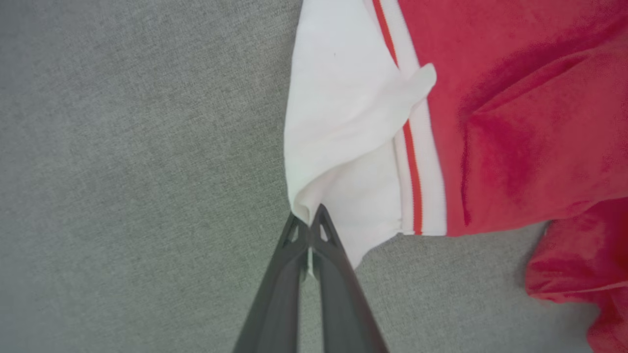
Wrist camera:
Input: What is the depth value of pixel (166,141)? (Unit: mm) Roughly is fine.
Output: ~148 mm
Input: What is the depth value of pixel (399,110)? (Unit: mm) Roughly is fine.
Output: ~130 mm
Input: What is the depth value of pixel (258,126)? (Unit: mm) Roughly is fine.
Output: ~144 mm
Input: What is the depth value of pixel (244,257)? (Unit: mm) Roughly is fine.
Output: ~150 mm
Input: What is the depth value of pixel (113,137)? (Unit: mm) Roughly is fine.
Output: ~150 mm
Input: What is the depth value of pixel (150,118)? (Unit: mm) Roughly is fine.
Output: ~148 mm
